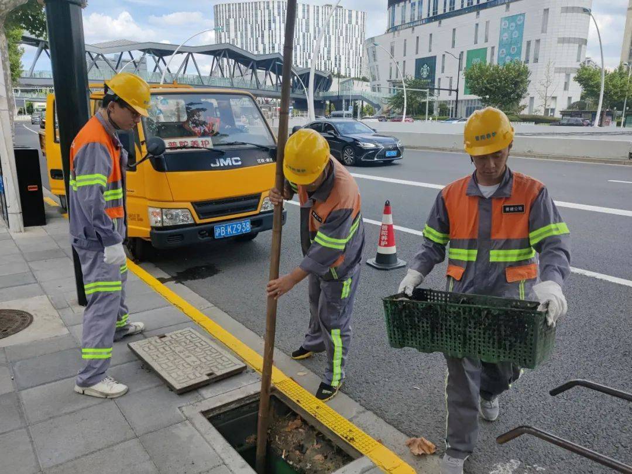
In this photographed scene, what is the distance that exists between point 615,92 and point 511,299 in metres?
66.6

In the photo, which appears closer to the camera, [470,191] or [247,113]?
[470,191]

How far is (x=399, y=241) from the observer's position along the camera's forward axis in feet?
23.6

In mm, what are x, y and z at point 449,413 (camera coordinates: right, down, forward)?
(692, 917, 2562)

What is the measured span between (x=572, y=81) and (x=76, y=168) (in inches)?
3325

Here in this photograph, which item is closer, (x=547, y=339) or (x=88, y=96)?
(x=547, y=339)

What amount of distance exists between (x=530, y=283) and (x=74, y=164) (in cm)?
277

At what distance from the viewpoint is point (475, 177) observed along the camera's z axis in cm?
250

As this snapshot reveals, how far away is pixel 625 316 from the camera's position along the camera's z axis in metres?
4.54

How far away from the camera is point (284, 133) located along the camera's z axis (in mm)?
2377

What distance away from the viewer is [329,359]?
337 centimetres

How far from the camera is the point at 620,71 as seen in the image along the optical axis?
61.1m

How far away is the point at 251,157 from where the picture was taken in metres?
6.08

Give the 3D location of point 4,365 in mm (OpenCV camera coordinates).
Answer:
(-2308, 952, 3652)

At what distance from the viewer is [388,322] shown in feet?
7.78

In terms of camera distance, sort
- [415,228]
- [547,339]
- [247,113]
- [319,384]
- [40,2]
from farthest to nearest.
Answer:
[415,228] > [247,113] > [40,2] > [319,384] > [547,339]

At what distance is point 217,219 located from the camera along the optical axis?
5.86 m

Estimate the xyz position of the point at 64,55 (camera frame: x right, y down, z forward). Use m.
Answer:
(-2.20, -1.59, 4.31)

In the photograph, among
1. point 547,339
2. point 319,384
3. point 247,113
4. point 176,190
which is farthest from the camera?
point 247,113

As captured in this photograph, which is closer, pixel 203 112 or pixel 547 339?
pixel 547 339

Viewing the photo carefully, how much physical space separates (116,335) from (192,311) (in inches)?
32.5

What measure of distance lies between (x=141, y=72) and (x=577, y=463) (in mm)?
75557

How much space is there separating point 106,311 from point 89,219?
64 cm
